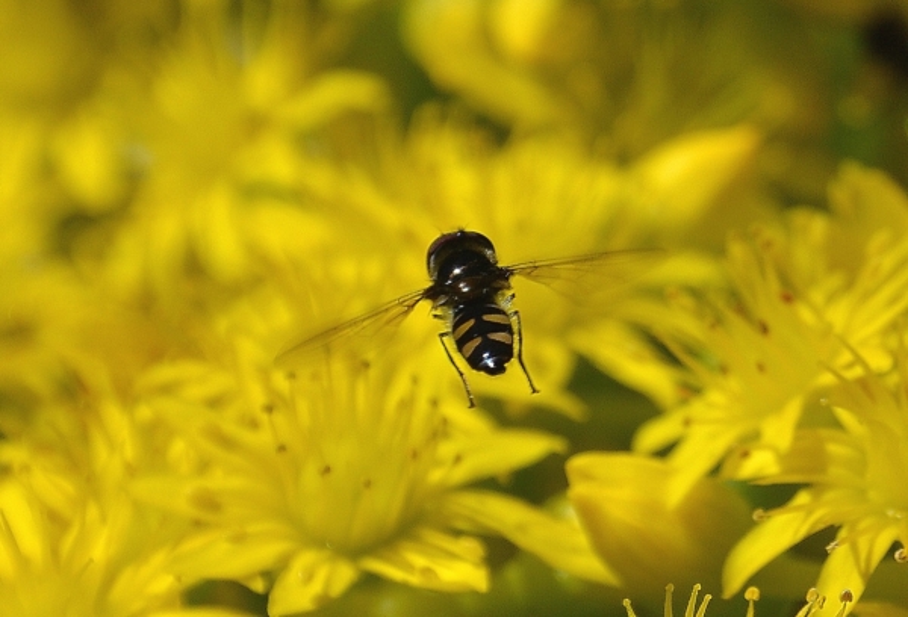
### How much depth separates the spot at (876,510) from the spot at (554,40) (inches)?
1 inch

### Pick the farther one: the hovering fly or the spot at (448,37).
The spot at (448,37)

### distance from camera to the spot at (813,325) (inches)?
3 inches

